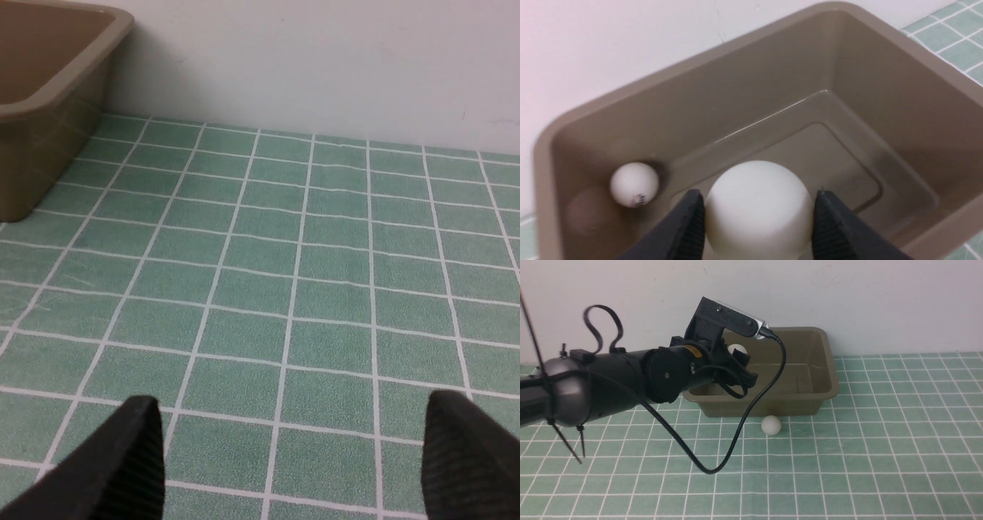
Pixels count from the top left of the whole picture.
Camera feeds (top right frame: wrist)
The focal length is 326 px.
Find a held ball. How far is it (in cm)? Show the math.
Location: (759, 209)
Endpoints: (706, 210), (813, 210)
Apparent size = 813 - 706 = 107 px
Physical size ≈ 3.7 cm
Depth = focal length · physical size / apparent size = 326 · 3.7 / 107 = 11.3 cm
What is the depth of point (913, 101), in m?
0.267
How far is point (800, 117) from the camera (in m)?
0.370
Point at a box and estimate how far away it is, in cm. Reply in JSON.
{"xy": [694, 77], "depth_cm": 29.5}
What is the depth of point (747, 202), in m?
0.107
